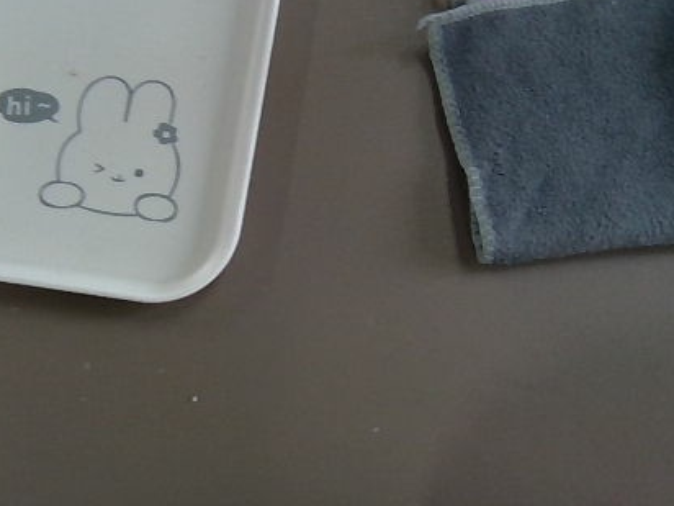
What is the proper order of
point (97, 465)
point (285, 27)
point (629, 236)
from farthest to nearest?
point (285, 27) → point (629, 236) → point (97, 465)

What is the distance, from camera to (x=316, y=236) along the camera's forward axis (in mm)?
323

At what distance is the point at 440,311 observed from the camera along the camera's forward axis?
1.049 ft

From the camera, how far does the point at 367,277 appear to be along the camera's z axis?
0.321 m

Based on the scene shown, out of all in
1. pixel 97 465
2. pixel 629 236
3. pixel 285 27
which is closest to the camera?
pixel 97 465

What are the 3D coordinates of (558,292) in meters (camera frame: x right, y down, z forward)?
(0.092, 0.016, 0.325)

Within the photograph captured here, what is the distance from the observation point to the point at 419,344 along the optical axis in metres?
0.316

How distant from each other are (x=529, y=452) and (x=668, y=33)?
18.9cm

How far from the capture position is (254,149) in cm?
31.7

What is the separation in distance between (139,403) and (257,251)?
0.261 ft

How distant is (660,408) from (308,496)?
147 mm

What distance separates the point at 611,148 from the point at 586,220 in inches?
1.41

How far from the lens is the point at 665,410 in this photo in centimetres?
31.8

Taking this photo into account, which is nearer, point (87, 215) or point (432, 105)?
point (87, 215)

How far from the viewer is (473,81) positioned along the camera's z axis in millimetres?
331

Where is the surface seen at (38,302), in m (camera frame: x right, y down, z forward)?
(-0.126, 0.021, 0.309)

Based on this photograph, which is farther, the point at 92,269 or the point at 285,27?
the point at 285,27

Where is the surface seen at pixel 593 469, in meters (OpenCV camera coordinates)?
(0.102, 0.086, 0.311)

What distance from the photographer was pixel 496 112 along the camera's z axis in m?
0.328

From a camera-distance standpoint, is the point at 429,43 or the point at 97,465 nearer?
the point at 97,465

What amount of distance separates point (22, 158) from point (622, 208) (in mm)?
254

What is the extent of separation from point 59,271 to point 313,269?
0.351 ft

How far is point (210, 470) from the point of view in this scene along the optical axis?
0.986 feet
